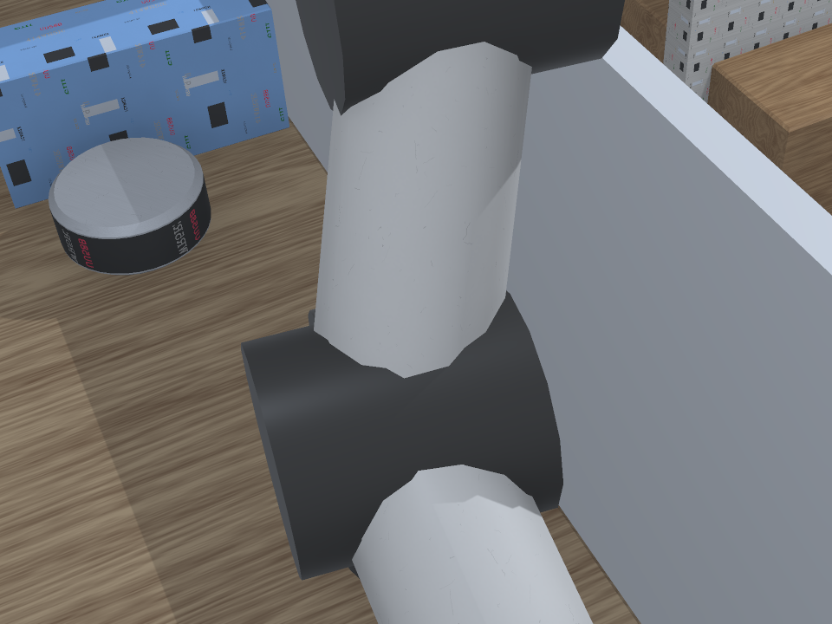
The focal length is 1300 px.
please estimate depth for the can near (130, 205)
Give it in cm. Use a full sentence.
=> The estimated depth of the can near (130, 205) from the camera is 69.7 centimeters.
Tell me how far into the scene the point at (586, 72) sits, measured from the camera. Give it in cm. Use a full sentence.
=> From where the picture was taken, the point at (586, 72) is about 58.2 centimeters away.
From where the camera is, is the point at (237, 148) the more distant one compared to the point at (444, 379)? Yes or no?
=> Yes.
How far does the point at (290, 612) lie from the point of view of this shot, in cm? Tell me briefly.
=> The scene depth at the point at (290, 612) is 55.4 centimeters.
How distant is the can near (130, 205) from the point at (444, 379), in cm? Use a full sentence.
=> As the crow flies, the point at (444, 379) to the can near (130, 205) is 43.7 centimeters.
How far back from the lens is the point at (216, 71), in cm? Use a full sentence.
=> The image puts the point at (216, 71) at a depth of 74.9 centimeters.
